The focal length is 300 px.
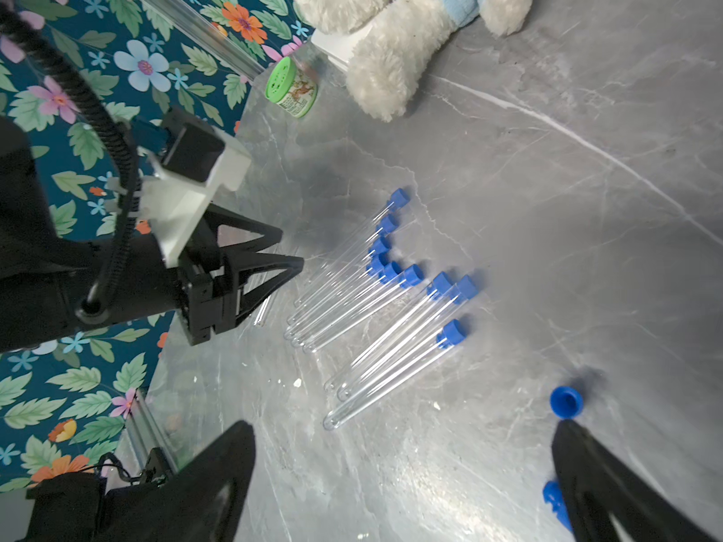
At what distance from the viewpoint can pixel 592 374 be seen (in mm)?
158

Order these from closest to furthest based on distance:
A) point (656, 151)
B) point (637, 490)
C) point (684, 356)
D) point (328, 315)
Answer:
point (637, 490) < point (684, 356) < point (656, 151) < point (328, 315)

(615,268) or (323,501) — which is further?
(323,501)

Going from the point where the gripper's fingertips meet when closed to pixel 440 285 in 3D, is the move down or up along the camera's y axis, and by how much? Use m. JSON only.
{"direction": "up", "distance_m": 0.038}

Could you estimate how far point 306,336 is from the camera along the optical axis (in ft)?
1.152

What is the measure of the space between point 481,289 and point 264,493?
0.302 meters

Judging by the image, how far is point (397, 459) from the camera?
0.763 ft

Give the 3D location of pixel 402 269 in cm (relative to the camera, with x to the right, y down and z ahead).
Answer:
(4.0, -0.2, 27.5)

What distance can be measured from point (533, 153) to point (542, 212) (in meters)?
0.046

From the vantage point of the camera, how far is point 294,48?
2.173ft

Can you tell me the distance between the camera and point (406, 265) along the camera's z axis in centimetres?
27.4

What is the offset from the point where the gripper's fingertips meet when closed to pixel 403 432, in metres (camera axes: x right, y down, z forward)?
(0.022, 0.067, 0.139)

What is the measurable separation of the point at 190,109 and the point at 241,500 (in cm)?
81.4

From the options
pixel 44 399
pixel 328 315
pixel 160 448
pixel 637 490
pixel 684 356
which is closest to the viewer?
pixel 637 490

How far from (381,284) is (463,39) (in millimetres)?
246

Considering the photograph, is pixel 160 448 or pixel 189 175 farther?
pixel 160 448

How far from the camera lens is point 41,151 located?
0.599 m

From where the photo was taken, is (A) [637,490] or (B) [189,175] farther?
(B) [189,175]

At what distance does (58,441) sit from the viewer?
0.666 metres

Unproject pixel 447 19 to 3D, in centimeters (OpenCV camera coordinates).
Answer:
(8.3, -22.4, 27.7)

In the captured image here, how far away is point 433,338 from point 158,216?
0.202m

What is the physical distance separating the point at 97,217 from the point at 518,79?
30.20 inches

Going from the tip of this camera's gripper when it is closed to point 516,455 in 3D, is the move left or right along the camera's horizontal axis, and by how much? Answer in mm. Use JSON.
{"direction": "right", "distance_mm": 82}

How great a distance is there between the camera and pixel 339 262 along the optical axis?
0.343 meters

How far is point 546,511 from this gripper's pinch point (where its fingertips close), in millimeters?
133

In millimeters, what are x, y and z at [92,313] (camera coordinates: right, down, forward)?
(-159, 23, 203)

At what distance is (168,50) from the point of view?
679 mm
